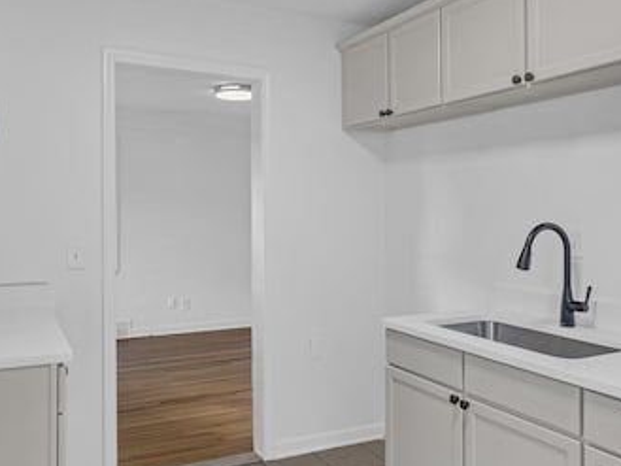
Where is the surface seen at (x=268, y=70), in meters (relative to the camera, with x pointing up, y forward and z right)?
(0.87, 3.19, -0.23)

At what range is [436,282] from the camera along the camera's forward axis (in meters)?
3.22

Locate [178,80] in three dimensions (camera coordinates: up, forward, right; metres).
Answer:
(1.22, 4.70, -1.06)

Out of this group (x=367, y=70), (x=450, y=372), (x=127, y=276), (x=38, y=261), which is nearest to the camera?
(x=450, y=372)

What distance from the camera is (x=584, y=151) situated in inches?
97.5

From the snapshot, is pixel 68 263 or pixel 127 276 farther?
pixel 127 276

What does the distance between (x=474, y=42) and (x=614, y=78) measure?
0.56m

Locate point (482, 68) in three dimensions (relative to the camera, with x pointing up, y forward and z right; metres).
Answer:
(0.68, 2.49, 0.70)

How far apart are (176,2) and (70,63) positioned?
619 mm

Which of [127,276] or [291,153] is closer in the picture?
[291,153]

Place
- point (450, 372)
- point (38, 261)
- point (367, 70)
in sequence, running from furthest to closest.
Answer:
point (367, 70) > point (38, 261) > point (450, 372)

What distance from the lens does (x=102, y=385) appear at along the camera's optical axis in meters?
2.80

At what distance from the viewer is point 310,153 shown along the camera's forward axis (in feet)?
10.9

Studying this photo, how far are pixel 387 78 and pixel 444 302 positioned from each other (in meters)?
1.20

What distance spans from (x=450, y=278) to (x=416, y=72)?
1.06 m

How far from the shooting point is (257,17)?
315cm

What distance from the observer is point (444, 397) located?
2247 mm

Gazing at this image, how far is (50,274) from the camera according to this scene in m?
2.68

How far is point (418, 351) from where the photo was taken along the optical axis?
239 centimetres

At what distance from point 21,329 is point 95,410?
0.80 m

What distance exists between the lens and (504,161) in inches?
112

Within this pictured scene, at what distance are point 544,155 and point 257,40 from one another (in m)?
1.55
